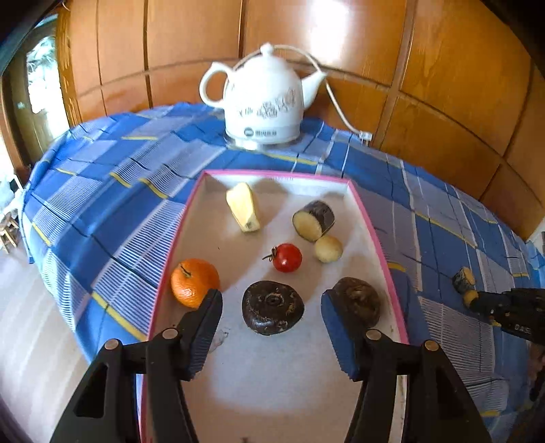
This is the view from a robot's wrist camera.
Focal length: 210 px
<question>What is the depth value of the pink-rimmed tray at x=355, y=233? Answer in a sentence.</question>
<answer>From the viewpoint of this photo, the pink-rimmed tray at x=355, y=233 is 223 mm away.</answer>
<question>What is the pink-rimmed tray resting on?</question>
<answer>The tray is on a surface covered with a blue checked cloth.</answer>
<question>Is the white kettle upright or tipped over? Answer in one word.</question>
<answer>Upright</answer>
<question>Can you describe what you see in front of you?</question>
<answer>A pink-rimmed tray holding several fruit- and vegetable-like items sits on a blue checked cloth, with a white kettle behind it and wooden panels in the background.</answer>
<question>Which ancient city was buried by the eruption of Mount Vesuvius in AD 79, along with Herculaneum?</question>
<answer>Pompeii</answer>
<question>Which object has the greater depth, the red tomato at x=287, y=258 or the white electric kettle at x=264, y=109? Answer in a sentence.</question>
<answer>Of the pair the red tomato at x=287, y=258 and the white electric kettle at x=264, y=109, the one farther out is the white electric kettle.</answer>
